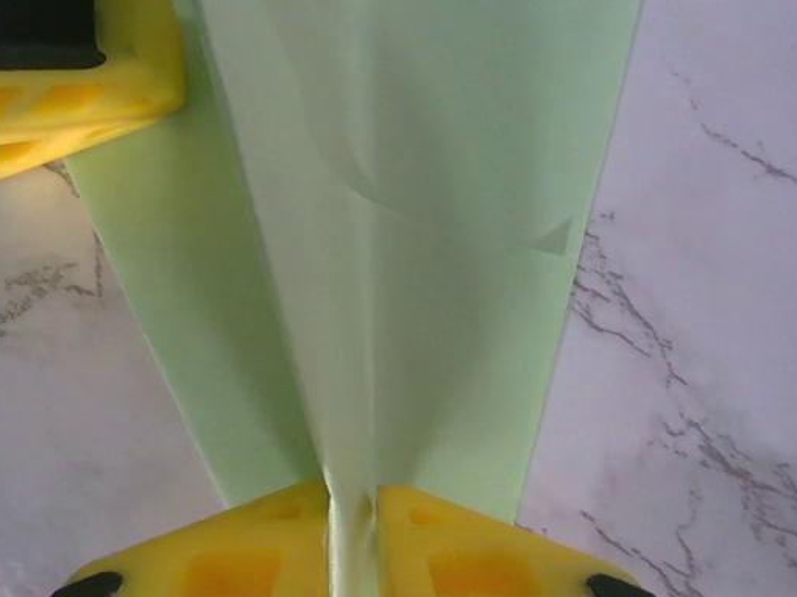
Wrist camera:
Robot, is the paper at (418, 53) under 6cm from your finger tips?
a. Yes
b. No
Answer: b. No
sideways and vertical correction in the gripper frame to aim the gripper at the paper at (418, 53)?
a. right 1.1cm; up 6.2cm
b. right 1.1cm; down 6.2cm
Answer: a. right 1.1cm; up 6.2cm
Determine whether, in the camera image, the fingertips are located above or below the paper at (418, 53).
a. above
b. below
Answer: b. below
